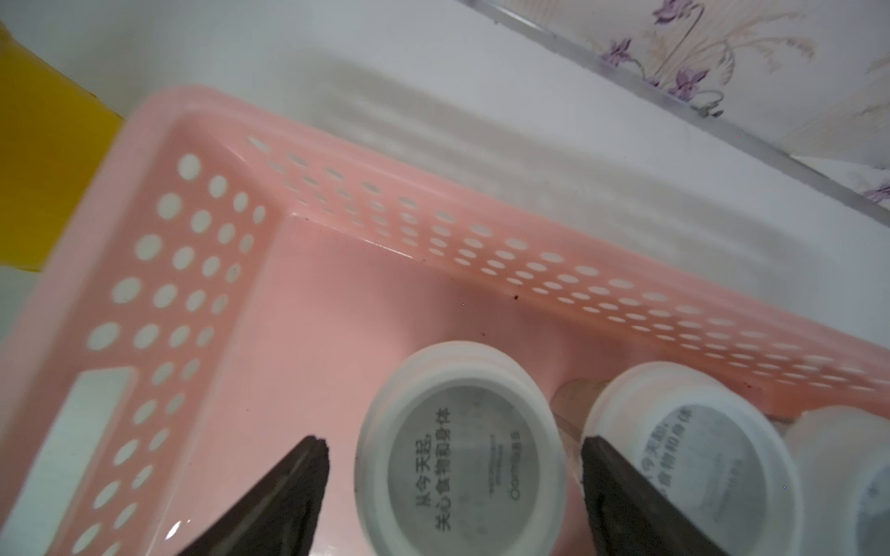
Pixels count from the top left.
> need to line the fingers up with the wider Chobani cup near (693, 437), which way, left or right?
Right, no doubt.
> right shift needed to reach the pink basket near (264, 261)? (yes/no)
no
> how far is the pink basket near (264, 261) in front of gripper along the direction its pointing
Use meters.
0.096 meters or so.
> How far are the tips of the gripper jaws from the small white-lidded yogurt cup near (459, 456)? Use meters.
The gap is 0.005 meters.
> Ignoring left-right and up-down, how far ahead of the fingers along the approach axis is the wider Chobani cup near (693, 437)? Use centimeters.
I'd say 1.1 centimeters.
